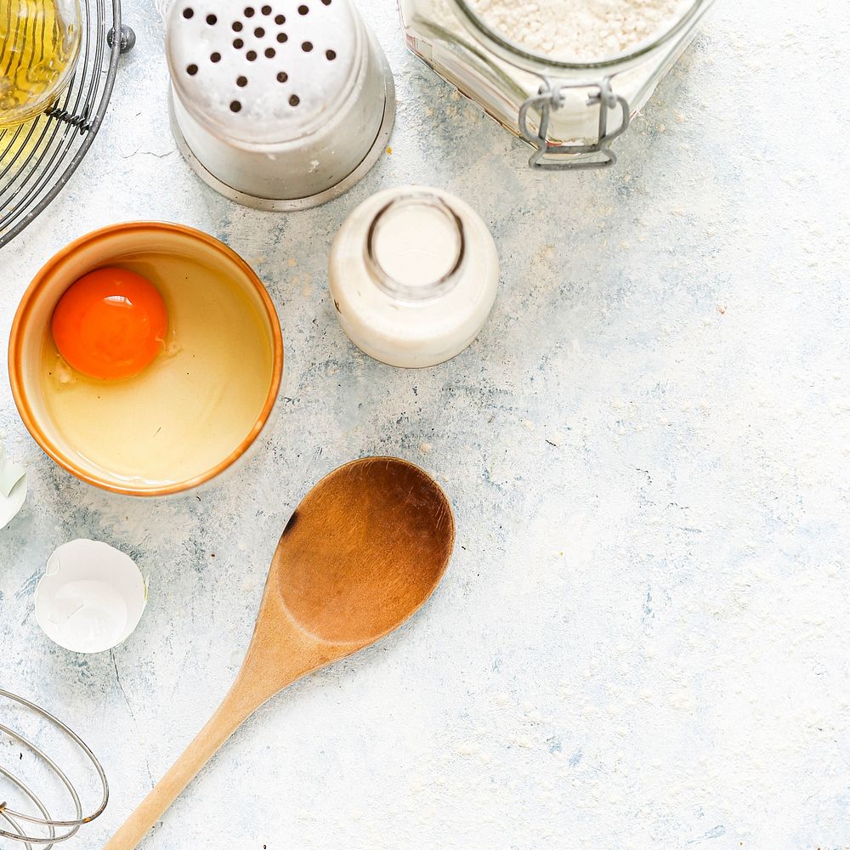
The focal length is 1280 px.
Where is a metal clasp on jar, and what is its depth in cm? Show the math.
Pixel: (572, 149)
Edge pixels: (524, 138), (628, 116)
Span in pixels = sqrt((628 - 524)^2 + (138 - 116)^2) = 106 px
Real span: about 3.5 cm
Depth = focal length * real span / span in pixels = 1280 * 3.5 / 106 = 42.3 cm
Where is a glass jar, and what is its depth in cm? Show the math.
Pixel: (413, 276)
Edge pixels: (403, 366), (423, 188)
Span in pixels = sqrt((423 - 403)^2 + (366 - 188)^2) = 179 px
Real span: about 6.3 cm
Depth = focal length * real span / span in pixels = 1280 * 6.3 / 179 = 45.1 cm
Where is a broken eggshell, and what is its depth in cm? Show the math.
Pixel: (89, 597)
Edge pixels: (66, 648), (112, 546)
Span in pixels = sqrt((112 - 66)^2 + (648 - 546)^2) = 112 px
Real span: about 4.3 cm
Depth = focal length * real span / span in pixels = 1280 * 4.3 / 112 = 49.1 cm
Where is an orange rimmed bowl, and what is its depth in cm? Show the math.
Pixel: (133, 254)
Edge pixels: (52, 456), (212, 239)
Span in pixels = sqrt((212 - 52)^2 + (456 - 239)^2) = 270 px
Real span: about 9.7 cm
Depth = focal length * real span / span in pixels = 1280 * 9.7 / 270 = 46.0 cm
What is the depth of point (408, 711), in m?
0.495
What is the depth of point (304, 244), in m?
0.492
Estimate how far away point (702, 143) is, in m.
0.494
